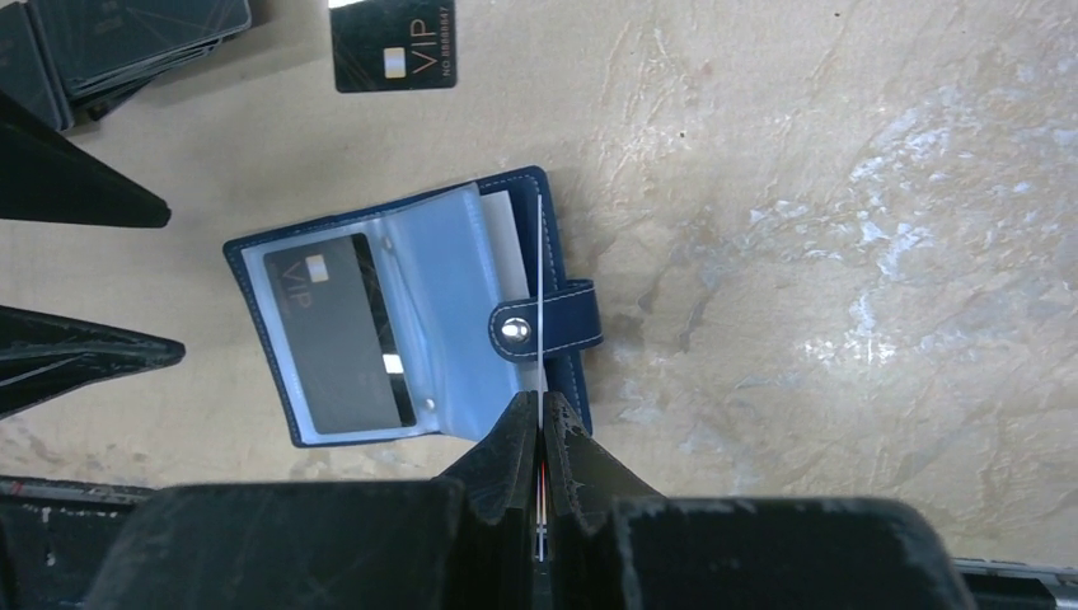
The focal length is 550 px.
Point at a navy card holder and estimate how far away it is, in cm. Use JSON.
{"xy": [387, 289], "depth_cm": 22.8}
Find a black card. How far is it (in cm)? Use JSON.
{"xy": [394, 34], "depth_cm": 21.4}
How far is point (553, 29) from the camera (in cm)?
20.0
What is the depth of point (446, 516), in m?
0.03
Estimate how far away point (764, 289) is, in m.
0.20
